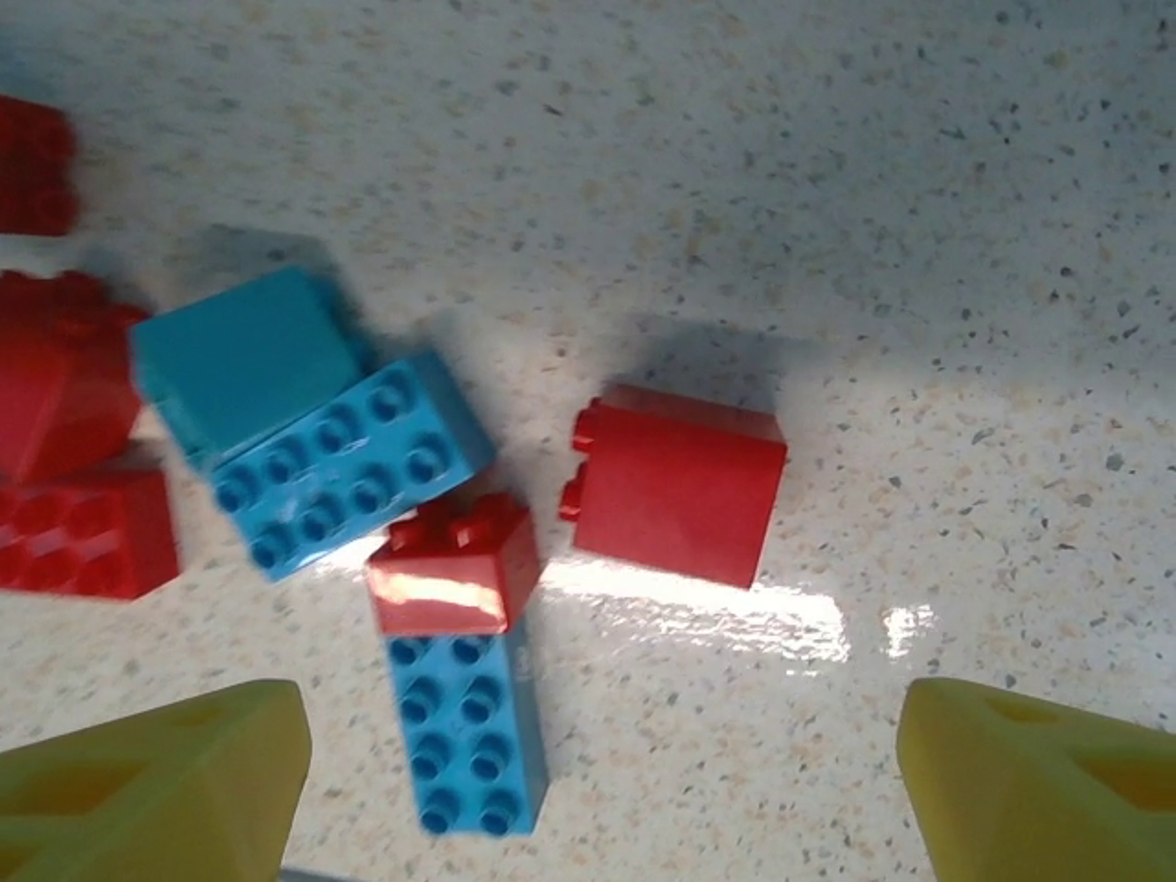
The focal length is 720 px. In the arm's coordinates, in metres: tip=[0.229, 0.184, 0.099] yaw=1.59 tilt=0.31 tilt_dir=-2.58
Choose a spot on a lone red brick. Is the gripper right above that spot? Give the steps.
Lone red brick: at (677, 484)
Going straight down, the gripper lands at: (646, 560)
Error right in the picture: about 0.006 m
Error up in the picture: about 0.016 m
Picture right, in the arm's axes = (cos(yaw), sin(yaw)) = (cos(1.59), sin(1.59)) = (-0.019, 1.000)
Picture up, in the arm's axes = (-sin(yaw), cos(yaw)) = (-1.000, -0.019)
Move = error right * picture right + error up * picture up = 0.006 * (-0.019, 1.000) + 0.016 * (-1.000, -0.019) = (-0.016, 0.006) m
Target = tip + move = (0.229, 0.184) + (-0.016, 0.006) = (0.213, 0.190) m
Length of the move = sqrt((-0.016)^2 + 0.006^2) = 0.017 m
Lined up (within 0.02 m)? 0.017 < 0.02, so yes
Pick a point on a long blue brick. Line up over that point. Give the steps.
Long blue brick: at (463, 726)
Going straight down, the gripper lands at: (646, 560)
Error right in the picture: about -0.047 m
Error up in the picture: about -0.052 m
Picture right, in the arm's axes = (cos(yaw), sin(yaw)) = (cos(1.59), sin(1.59)) = (-0.019, 1.000)
Picture up, in the arm's axes = (-sin(yaw), cos(yaw)) = (-1.000, -0.019)
Move = error right * picture right + error up * picture up = -0.047 * (-0.019, 1.000) + (-0.052) * (-1.000, -0.019) = (0.053, -0.046) m
Target = tip + move = (0.229, 0.184) + (0.053, -0.046) = (0.282, 0.138) m
Length of the move = sqrt(0.053^2 + (-0.046)^2) = 0.070 m
Lined up already (within 0.02 m)? 0.070 >= 0.02, so no
